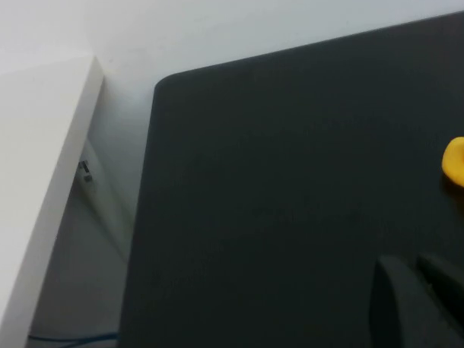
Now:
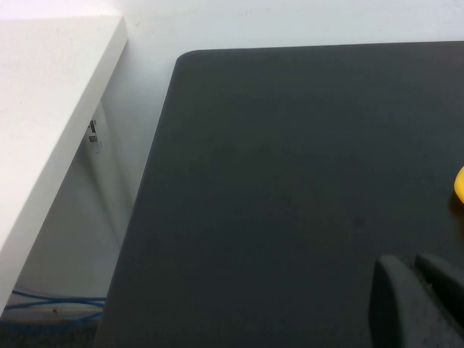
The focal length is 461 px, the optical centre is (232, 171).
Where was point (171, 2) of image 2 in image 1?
[139, 33]
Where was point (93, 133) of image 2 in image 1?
[87, 172]
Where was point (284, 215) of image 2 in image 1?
[281, 224]
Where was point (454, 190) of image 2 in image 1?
[443, 170]
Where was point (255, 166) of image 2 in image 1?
[245, 180]
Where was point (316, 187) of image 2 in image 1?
[308, 190]
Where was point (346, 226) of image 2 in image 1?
[343, 224]
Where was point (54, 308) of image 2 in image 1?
out of view
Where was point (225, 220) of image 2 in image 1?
[223, 239]
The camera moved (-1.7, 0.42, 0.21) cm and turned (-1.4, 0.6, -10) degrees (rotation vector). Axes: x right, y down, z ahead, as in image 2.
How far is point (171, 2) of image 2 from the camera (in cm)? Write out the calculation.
Match in image 1: (139, 33)
Lens distortion: small
Corrected for the turn = (139, 33) rotated by (1.4, -0.6, 10) degrees = (160, 6)
Parallax in x = 160 − 171 = -11 px
Pixels from centre = 160 − 232 = -72 px
Depth = (focal length × move right − pixels from centre × move ahead) ÷ parallax = (461 × (-1.7) − (-72) × 0.21) ÷ (-11) = (-783.7 − (-15.12)) ÷ (-11) = -768.58 ÷ (-11) = 69.9 cm
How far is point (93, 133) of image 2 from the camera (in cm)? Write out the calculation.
Match in image 1: (87, 172)
Lens distortion: small
Corrected for the turn = (87, 172) rotated by (1.4, -0.6, 10) degrees = (85, 135)
Parallax in x = 85 − 93 = -8 px, too small to triangulate
Depth ≈ 83.1 cm
